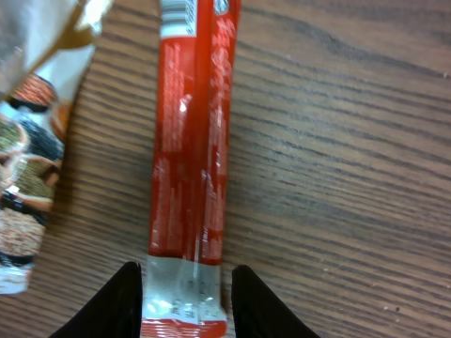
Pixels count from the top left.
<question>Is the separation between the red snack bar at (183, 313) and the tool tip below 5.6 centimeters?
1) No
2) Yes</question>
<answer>2</answer>
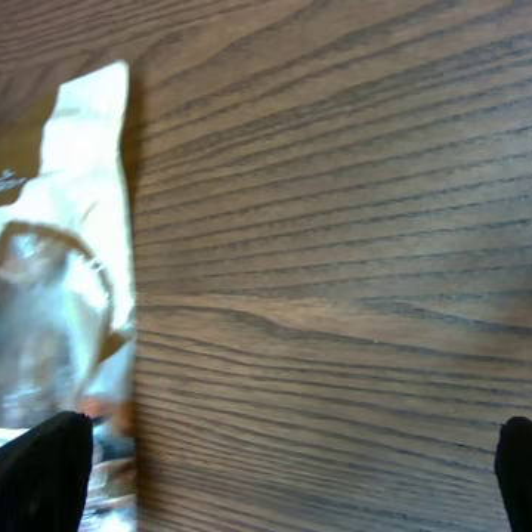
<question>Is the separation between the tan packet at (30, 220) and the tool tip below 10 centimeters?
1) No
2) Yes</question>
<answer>1</answer>
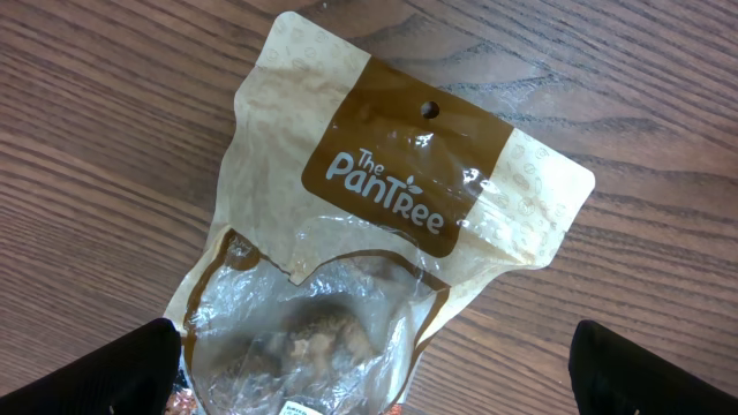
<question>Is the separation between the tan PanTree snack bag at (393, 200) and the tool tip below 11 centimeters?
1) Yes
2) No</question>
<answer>1</answer>
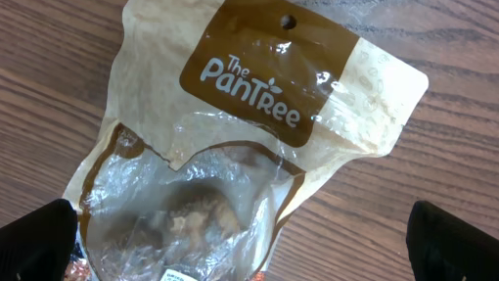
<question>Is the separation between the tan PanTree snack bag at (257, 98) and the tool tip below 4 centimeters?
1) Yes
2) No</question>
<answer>2</answer>
